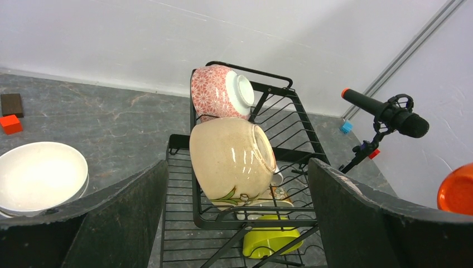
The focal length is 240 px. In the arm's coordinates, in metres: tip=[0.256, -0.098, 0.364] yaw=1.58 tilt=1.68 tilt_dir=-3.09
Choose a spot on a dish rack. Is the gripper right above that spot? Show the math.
Dish rack: pixel (197, 221)
Going straight down, the gripper lands: below the image
Error right in the image ≈ 0.003 m
Error up in the image ≈ 0.018 m
Image right, in the arm's axes = (cos(yaw), sin(yaw)) = (cos(1.58), sin(1.58)) = (-0.009, 1.000)
Image up, in the arm's axes = (-sin(yaw), cos(yaw)) = (-1.000, -0.009)
Move = error right × image right + error up × image up = 0.003 × (-0.009, 1.000) + 0.018 × (-1.000, -0.009) = (-0.018, 0.003) m
Goal = tip + move = (0.256, -0.098) + (-0.018, 0.003) = (0.238, -0.095) m
Length of the move = √((-0.018)² + 0.003²) = 0.018 m
Lined up (within 0.02 m)? 0.018 < 0.02, so yes
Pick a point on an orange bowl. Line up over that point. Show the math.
Orange bowl: pixel (455, 190)
Going straight down, the gripper lands: below the image
Error right in the image ≈ 0.282 m
Error up in the image ≈ 0.060 m
Image right, in the arm's axes = (cos(yaw), sin(yaw)) = (cos(1.58), sin(1.58)) = (-0.009, 1.000)
Image up, in the arm's axes = (-sin(yaw), cos(yaw)) = (-1.000, -0.009)
Move = error right × image right + error up × image up = 0.282 × (-0.009, 1.000) + 0.060 × (-1.000, -0.009) = (-0.063, 0.281) m
Goal = tip + move = (0.256, -0.098) + (-0.063, 0.281) = (0.193, 0.183) m
Length of the move = √((-0.063)² + 0.281²) = 0.288 m
Lined up to begin with (within 0.02 m)? 0.288 ≥ 0.02, so no
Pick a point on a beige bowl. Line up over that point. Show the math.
Beige bowl: pixel (232, 156)
Going straight down, the gripper lands: below the image
Error right in the image ≈ 0.020 m
Error up in the image ≈ 0.067 m
Image right, in the arm's axes = (cos(yaw), sin(yaw)) = (cos(1.58), sin(1.58)) = (-0.009, 1.000)
Image up, in the arm's axes = (-sin(yaw), cos(yaw)) = (-1.000, -0.009)
Move = error right × image right + error up × image up = 0.020 × (-0.009, 1.000) + 0.067 × (-1.000, -0.009) = (-0.067, 0.019) m
Goal = tip + move = (0.256, -0.098) + (-0.067, 0.019) = (0.189, -0.079) m
Length of the move = √((-0.067)² + 0.019²) = 0.070 m
Lined up to begin with (within 0.02 m)? 0.070 ≥ 0.02, so no
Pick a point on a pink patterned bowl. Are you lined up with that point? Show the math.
Pink patterned bowl: pixel (222, 94)
Going straight down, the gripper lands: below the image
Error right in the image ≈ 0.007 m
Error up in the image ≈ 0.182 m
Image right, in the arm's axes = (cos(yaw), sin(yaw)) = (cos(1.58), sin(1.58)) = (-0.009, 1.000)
Image up, in the arm's axes = (-sin(yaw), cos(yaw)) = (-1.000, -0.009)
Move = error right × image right + error up × image up = 0.007 × (-0.009, 1.000) + 0.182 × (-1.000, -0.009) = (-0.182, 0.005) m
Goal = tip + move = (0.256, -0.098) + (-0.182, 0.005) = (0.074, -0.093) m
Length of the move = √((-0.182)² + 0.005²) = 0.182 m
Lined up (within 0.02 m)? 0.182 ≥ 0.02, so no
